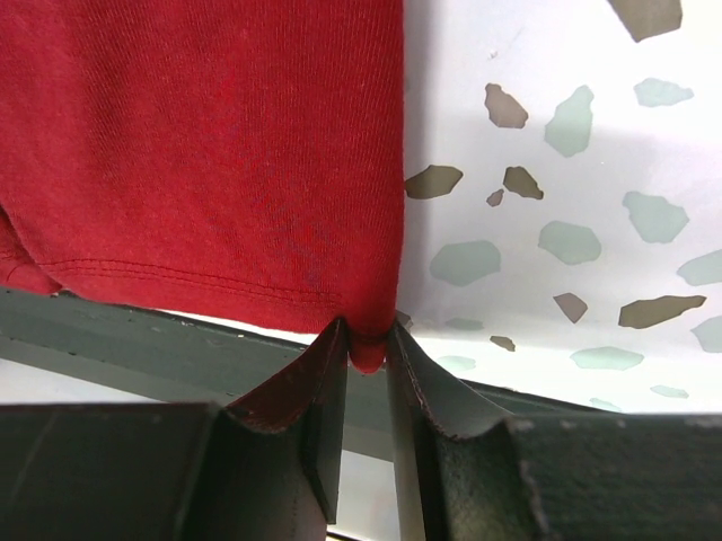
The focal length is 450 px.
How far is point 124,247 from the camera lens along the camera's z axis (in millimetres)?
132

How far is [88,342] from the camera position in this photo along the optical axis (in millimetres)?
230

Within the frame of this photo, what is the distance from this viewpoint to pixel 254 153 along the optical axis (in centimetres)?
9.8

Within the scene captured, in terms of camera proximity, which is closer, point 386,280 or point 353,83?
point 353,83

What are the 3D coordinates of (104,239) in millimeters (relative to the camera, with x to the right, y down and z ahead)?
(-80, -11, 132)

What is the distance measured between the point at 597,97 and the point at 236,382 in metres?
0.196

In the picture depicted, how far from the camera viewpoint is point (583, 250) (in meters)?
0.102

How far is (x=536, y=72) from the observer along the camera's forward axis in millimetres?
74

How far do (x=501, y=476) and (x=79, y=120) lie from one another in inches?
4.45

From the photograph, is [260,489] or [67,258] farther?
[67,258]

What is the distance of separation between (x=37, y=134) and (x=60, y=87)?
0.063ft

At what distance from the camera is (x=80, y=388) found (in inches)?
12.06

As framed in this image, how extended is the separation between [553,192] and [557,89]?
23 mm

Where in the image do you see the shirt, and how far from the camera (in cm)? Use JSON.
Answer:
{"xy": [226, 169], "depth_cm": 10.3}

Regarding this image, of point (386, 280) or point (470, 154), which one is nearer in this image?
point (470, 154)

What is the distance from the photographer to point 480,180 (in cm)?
9.4

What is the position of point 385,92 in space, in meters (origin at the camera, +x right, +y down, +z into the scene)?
(0.003, -0.034, 0.080)

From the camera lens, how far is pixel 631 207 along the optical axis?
90 millimetres
